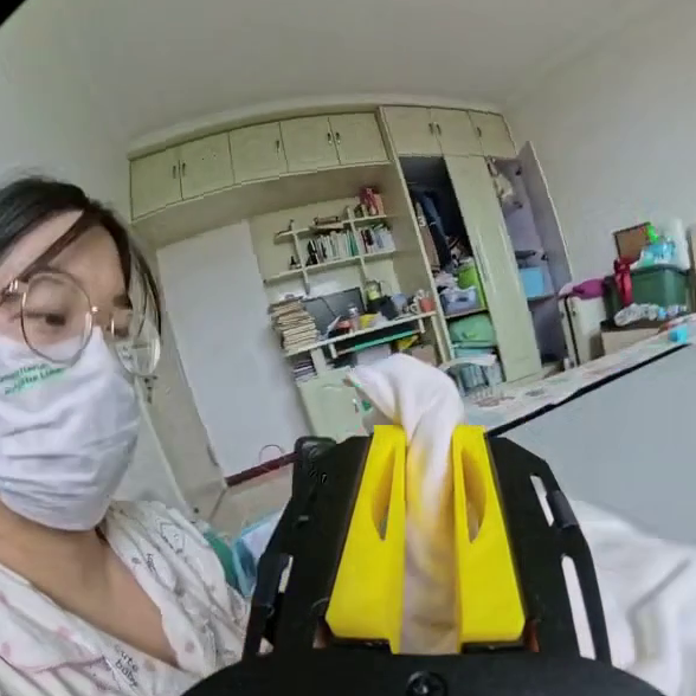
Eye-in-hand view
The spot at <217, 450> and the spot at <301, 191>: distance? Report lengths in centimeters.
Approximately 270.6 centimeters.
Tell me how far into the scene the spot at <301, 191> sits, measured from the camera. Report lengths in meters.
Approximately 3.293 meters.
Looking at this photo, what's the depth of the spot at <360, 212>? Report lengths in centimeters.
Approximately 354.3 centimeters.
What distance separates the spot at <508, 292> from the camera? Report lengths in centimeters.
Approximately 309.6 centimeters.
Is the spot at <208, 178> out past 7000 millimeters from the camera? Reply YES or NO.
NO.
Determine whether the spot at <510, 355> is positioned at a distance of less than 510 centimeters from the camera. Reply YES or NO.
YES.
